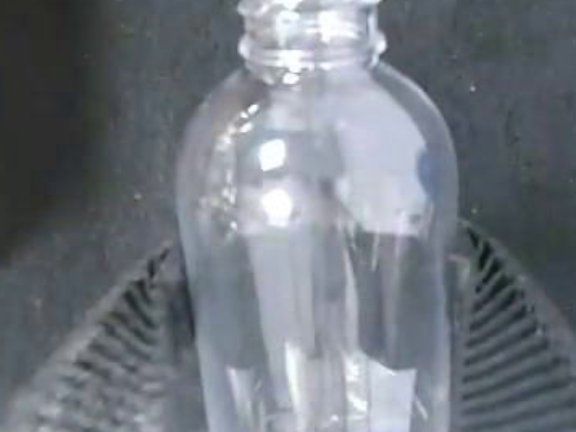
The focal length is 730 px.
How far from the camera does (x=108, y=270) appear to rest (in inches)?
6.63

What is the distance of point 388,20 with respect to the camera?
6.60 inches

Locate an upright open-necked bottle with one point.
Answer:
(320, 268)

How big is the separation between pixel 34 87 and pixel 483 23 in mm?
105

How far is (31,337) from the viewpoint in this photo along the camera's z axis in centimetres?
16.9

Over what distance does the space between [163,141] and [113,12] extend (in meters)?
0.033

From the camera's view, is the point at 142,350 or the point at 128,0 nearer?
the point at 142,350

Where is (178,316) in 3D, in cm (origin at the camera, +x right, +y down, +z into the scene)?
(-1.7, 1.6, 11.9)

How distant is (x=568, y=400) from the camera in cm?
9.1

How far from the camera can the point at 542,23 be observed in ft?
0.544

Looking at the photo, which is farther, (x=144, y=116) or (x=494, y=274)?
(x=144, y=116)

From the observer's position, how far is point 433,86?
16.7 centimetres

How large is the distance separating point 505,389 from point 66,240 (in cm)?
10.8

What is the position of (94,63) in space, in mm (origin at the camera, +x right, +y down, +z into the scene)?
(-44, -35, 172)

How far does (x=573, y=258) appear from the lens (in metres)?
0.162

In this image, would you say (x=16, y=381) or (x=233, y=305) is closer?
(x=233, y=305)

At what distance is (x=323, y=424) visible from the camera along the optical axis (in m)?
0.120
